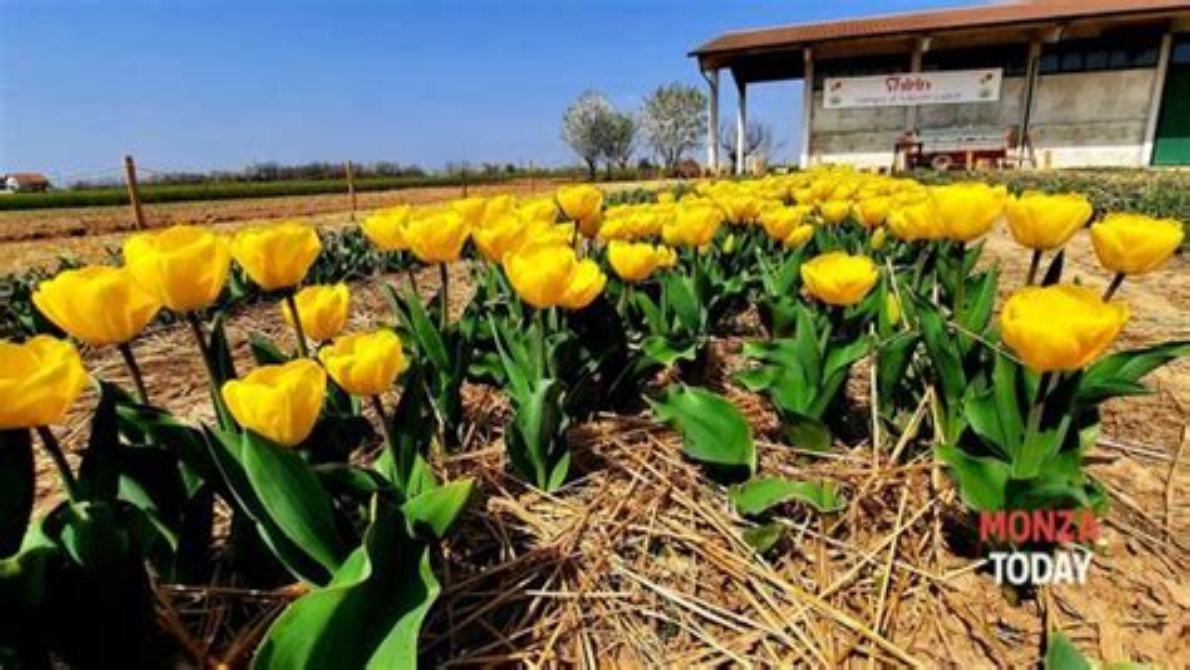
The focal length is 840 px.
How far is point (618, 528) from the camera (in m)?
0.738
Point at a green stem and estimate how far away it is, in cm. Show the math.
Pixel: (209, 367)
Endpoints: (192, 312), (227, 425)
Apparent size = √((227 - 192)² + (425 - 312)²) = 118 px
True size ≈ 8.0 cm
Distance = focal length · true size / apparent size = 840 · 8.0 / 118 = 56.9 cm
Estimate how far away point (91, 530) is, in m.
0.459
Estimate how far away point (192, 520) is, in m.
0.578
